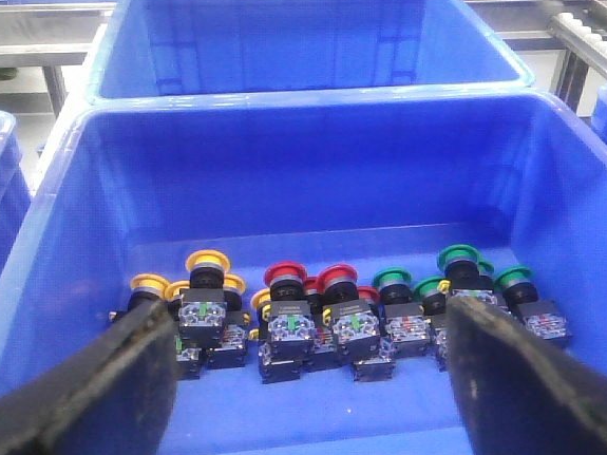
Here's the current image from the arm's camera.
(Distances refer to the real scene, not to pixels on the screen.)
[request] Please determine how far apart pixel (239, 266) and pixel (360, 157) are.
[reply] 6.4 in
[request] Please determine how far apart pixel (454, 78) and pixel (126, 168) are.
[reply] 16.8 in
[request] Please determine how far apart pixel (97, 376) and pixel (501, 146) are.
[reply] 19.3 in
[request] Next: pixel (97, 376) or pixel (126, 168), which is closer to the camera?
[reply] pixel (97, 376)
[request] Work out how far pixel (239, 266) is from the camera's viewpoint.
[reply] 20.5 in
[request] Compare pixel (454, 78) with pixel (501, 146): which one is closer to the camera?
[reply] pixel (501, 146)
[request] Say whether pixel (360, 157) sits closer to the lens than pixel (83, 12) does. Yes or no?
[reply] yes
